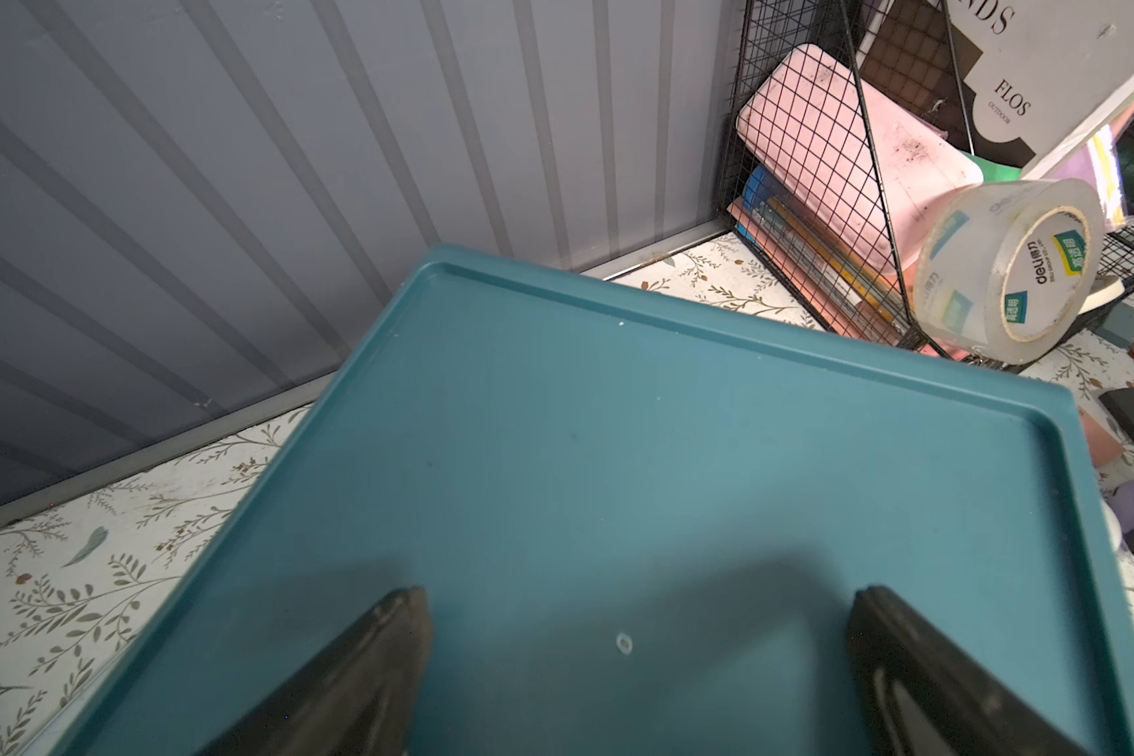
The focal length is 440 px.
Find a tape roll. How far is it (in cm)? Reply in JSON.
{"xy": [1010, 255], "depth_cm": 26.1}
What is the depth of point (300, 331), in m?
0.386
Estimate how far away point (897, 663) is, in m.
0.079
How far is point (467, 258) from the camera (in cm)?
15.2
